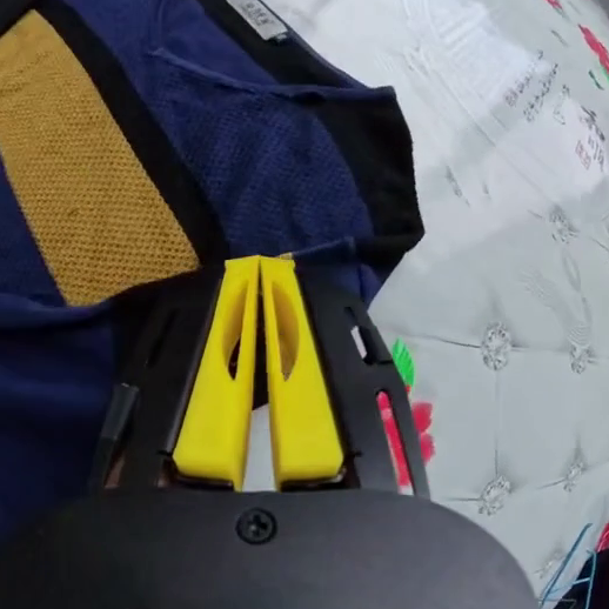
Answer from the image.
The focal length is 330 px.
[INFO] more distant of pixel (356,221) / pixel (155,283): Pixel (356,221)
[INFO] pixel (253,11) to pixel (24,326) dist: 0.253 m
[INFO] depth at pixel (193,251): 0.154 m
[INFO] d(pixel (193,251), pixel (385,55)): 0.207 m
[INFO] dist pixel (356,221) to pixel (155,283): 0.110 m
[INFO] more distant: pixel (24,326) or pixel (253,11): Pixel (253,11)
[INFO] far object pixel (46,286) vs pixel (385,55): Pixel (385,55)
